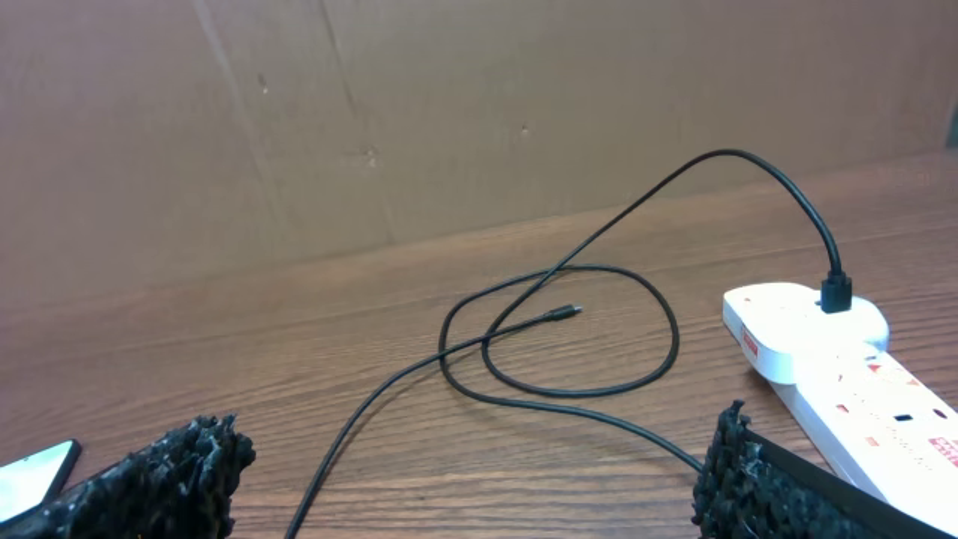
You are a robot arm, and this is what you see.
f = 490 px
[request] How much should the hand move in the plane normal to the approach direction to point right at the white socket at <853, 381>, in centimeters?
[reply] Go 21.0 centimeters right and 9.7 centimeters down.
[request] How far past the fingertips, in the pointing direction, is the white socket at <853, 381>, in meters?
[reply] Approx. 0.147 meters.
